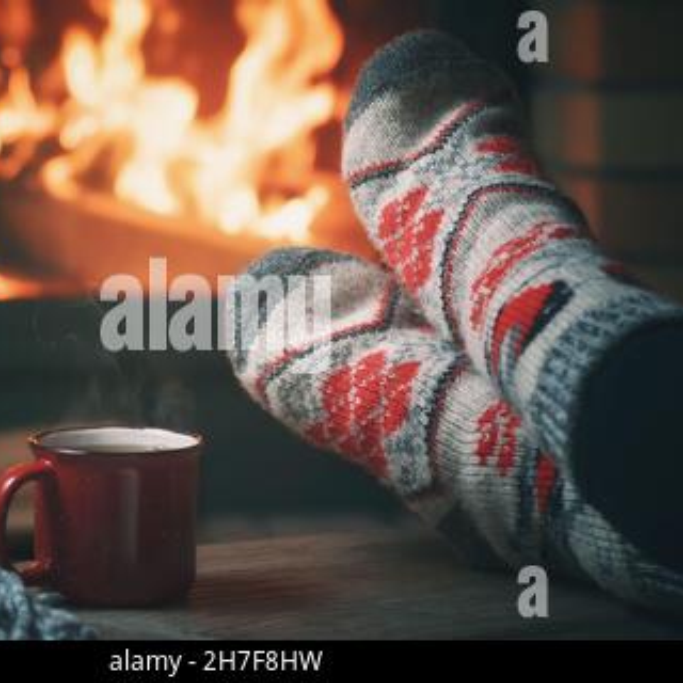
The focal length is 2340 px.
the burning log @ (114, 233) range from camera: 200 centimeters.
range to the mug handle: 128 centimeters.
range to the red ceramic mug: 127 centimeters.
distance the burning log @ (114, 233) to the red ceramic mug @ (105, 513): 75 centimeters.
